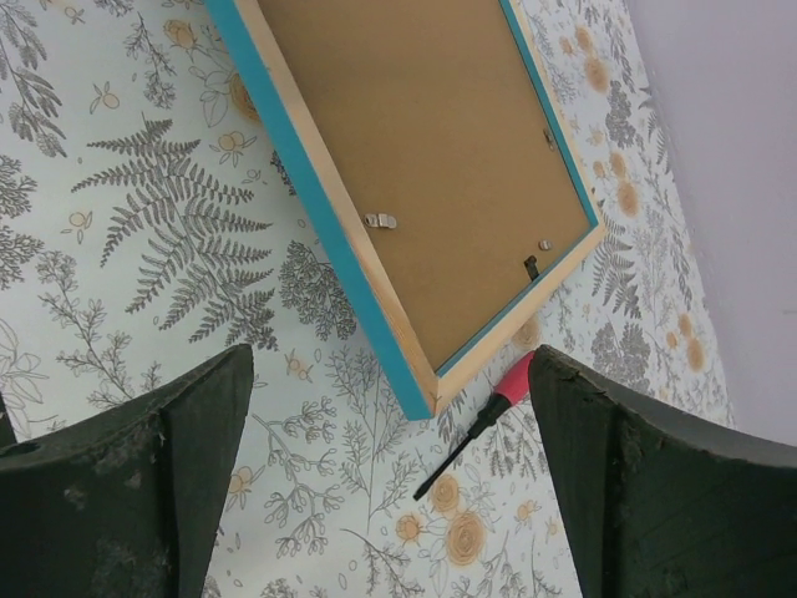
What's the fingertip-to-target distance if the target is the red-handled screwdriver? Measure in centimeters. 27.2 centimetres
